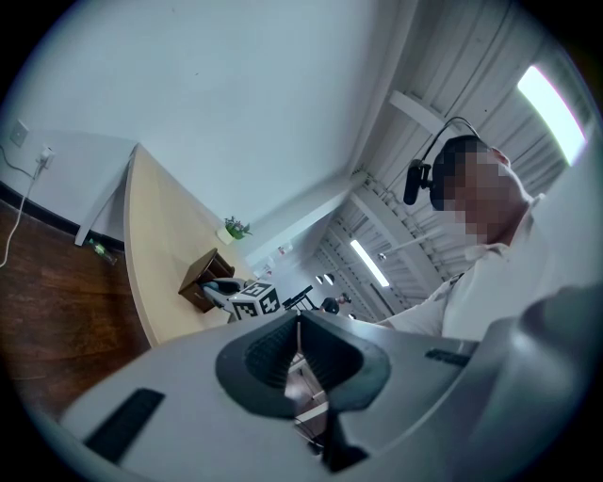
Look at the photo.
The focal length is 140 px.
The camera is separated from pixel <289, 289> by 4.15 meters.
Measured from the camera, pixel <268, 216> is 1.78 meters away.
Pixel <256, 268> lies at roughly 2.27 meters from the camera.
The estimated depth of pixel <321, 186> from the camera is 1.91 meters.
